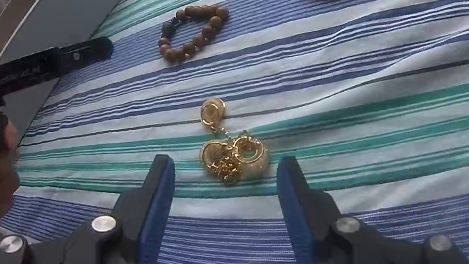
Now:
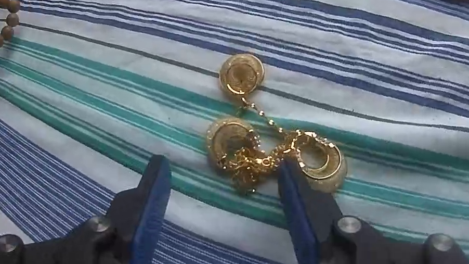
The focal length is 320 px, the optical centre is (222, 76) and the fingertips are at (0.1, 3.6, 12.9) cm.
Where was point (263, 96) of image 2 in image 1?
[229, 122]
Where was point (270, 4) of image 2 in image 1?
[220, 63]
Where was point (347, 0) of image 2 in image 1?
[267, 37]
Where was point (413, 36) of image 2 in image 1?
[316, 39]
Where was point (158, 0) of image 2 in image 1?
[155, 88]
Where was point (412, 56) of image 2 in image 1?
[318, 53]
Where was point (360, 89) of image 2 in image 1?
[287, 91]
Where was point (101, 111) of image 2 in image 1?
[138, 170]
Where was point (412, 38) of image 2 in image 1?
[316, 40]
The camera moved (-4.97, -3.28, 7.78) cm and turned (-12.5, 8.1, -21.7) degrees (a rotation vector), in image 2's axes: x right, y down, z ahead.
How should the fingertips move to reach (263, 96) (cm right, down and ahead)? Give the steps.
Same point in image 1: (229, 122)
Lens distortion: small
Without the rotation = (229, 122) rotated by (12.5, -8.1, 21.7) degrees = (180, 44)
Shift in x = 180 − 263 = -83 px
Pixels from centre = 180 − 222 = -42 px
Depth = (focal length × move right − pixels from centre × move ahead) ÷ shift = (320 × (-4.97) − (-42) × 7.78) ÷ (-83) = (-1590.4 − (-326.76)) ÷ (-83) = -1263.64 ÷ (-83) = 15.2 cm
Right of the camera = (x − centre x) × depth ÷ focal length = (263 − 222) × 15.2 ÷ 320 = 1.9 cm
Down from the camera = (y − centre y) × depth ÷ focal length = (96 − 76) × 15.2 ÷ 320 = 0.9 cm
From the fingertips = (right, down, depth) − fingertips = (1.9, 0.9, 15.2) − (0.1, 3.6, 12.9) = (1.8, -2.7, 2.3) cm
Between the fingers? no
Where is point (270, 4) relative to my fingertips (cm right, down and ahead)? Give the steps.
Same point in image 1: (220, 63)
Lens distortion: small
Without the rotation = (220, 63) rotated by (12.5, -8.1, 21.7) degrees = (193, -16)
Shift in x = 193 − 270 = -77 px
Pixels from centre = 193 − 222 = -29 px
Depth = (focal length × move right − pixels from centre × move ahead) ÷ shift = (320 × (-4.97) − (-29) × 7.78) ÷ (-77) = (-1590.4 − (-225.62)) ÷ (-77) = -1364.78 ÷ (-77) = 17.7 cm
Right of the camera = (x − centre x) × depth ÷ focal length = (270 − 222) × 17.7 ÷ 320 = 2.7 cm
Down from the camera = (y − centre y) × depth ÷ focal length = (4 − 76) × 17.7 ÷ 320 = -4.0 cm
From the fingertips = (right, down, depth) − fingertips = (2.7, -4.0, 17.7) − (0.1, 3.6, 12.9) = (2.6, -7.6, 4.8) cm
Between the fingers? no
